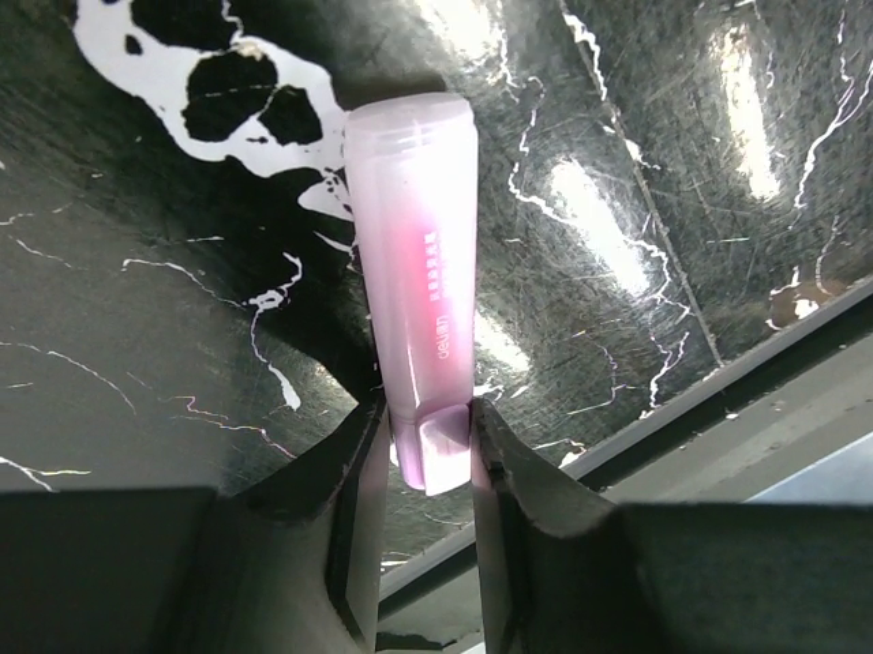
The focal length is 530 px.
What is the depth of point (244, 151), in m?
0.091
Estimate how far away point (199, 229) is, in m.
0.099
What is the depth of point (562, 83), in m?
0.100
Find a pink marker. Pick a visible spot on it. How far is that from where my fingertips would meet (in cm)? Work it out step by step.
Where the fingertips would meet: at (431, 401), depth ≈ 14.9 cm
Pink marker: at (411, 146), depth ≈ 8.7 cm
Forward = object depth - fingertip depth = 8.7 - 14.9 = -6.2 cm
Right of the fingertips ≈ -0.3 cm
Down from the fingertips ≈ -5.0 cm
Straight-line distance = sqrt(forward^2 + right^2 + down^2) = sqrt((-6.2)^2 + (-0.3)^2 + (-5.0)^2) = 8.0 cm
